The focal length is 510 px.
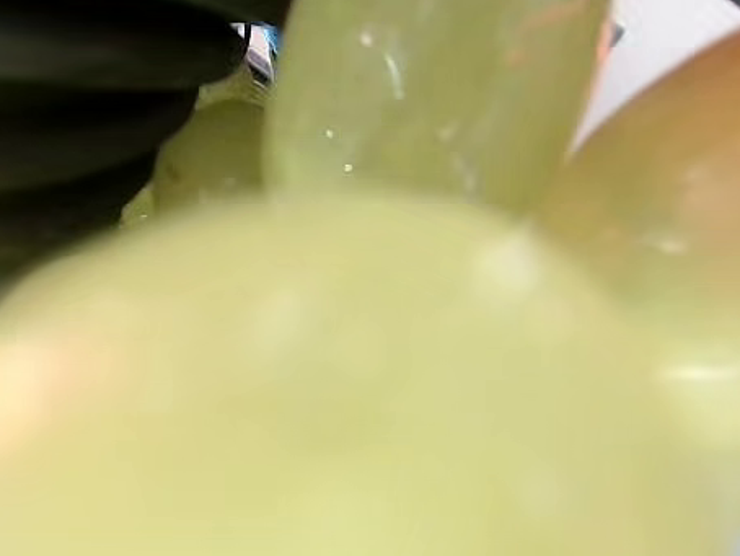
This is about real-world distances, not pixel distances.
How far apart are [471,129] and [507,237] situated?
32mm

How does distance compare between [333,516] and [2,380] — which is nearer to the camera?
[2,380]

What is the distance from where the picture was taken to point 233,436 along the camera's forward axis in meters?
0.084

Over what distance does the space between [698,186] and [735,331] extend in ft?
0.090

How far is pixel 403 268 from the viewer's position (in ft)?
0.293

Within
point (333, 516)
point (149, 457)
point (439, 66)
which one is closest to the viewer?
point (439, 66)

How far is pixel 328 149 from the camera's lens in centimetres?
7.3

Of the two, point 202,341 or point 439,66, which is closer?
point 439,66

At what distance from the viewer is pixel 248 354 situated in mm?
87

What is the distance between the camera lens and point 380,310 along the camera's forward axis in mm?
91

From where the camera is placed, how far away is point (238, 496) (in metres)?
0.111

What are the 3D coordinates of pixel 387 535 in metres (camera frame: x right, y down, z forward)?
(0.004, 0.060, 0.116)

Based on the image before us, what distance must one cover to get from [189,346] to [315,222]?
0.030 meters

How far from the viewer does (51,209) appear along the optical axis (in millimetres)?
67

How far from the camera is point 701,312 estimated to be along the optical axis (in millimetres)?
93

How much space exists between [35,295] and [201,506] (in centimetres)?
5.5

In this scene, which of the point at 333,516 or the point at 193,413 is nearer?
the point at 193,413

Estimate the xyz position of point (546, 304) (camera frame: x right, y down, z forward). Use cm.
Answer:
(3.3, 0.5, 9.8)

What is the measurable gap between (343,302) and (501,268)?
3.0cm

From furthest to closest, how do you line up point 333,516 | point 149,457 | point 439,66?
point 333,516, point 149,457, point 439,66

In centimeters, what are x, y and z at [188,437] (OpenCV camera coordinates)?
(-3.0, 2.6, 8.3)

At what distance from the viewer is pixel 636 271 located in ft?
0.311
